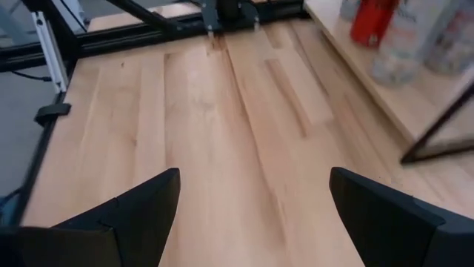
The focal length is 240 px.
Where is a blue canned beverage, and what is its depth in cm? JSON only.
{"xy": [422, 17], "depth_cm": 26.8}
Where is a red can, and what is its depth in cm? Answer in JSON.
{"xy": [369, 30], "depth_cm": 38.2}
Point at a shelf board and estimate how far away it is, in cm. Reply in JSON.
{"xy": [413, 103], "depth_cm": 32.9}
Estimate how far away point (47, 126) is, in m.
0.42
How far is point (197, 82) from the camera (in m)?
0.46
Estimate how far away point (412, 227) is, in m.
0.06
